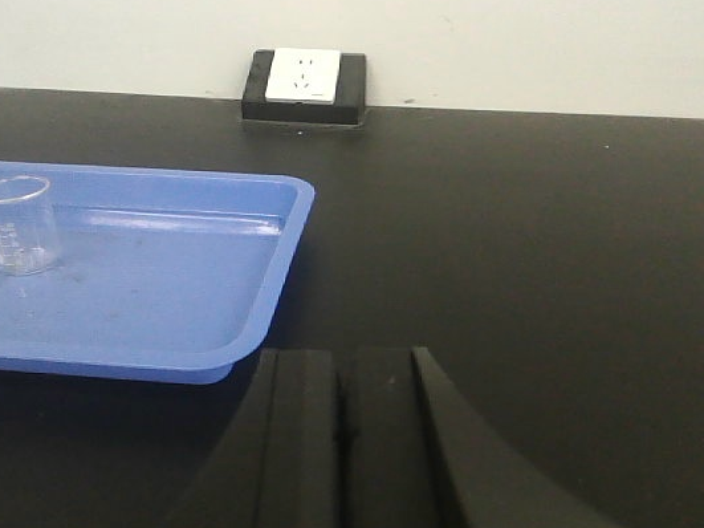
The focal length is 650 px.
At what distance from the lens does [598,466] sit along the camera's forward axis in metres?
0.327

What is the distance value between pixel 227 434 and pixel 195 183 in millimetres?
487

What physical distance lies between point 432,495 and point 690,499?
0.279 m

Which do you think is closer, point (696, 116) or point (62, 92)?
point (696, 116)

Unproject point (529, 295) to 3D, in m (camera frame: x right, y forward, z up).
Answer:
(0.123, 0.458, -0.021)

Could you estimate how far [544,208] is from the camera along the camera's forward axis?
0.580 metres

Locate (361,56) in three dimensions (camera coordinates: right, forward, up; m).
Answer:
(0.012, 0.829, 0.267)

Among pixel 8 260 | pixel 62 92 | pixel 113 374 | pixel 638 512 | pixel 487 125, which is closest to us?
pixel 638 512

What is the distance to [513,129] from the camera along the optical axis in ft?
2.531

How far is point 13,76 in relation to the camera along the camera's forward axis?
0.906m

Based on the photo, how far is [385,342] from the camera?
1.342 feet

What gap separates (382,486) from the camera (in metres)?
0.086

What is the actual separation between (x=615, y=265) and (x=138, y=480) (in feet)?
1.180

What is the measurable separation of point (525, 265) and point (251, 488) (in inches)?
17.18

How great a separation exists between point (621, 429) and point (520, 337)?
0.279 ft

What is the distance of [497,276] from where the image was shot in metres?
0.479

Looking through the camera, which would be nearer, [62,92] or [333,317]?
[333,317]

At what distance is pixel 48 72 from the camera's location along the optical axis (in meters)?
0.898

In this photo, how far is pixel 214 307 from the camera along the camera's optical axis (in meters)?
0.439

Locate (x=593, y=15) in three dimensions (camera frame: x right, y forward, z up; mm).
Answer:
(289, 778, 298)

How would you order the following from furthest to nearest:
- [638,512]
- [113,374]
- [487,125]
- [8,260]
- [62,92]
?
1. [62,92]
2. [487,125]
3. [8,260]
4. [113,374]
5. [638,512]

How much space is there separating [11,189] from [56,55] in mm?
494

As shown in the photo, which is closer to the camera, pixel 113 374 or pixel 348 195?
pixel 113 374
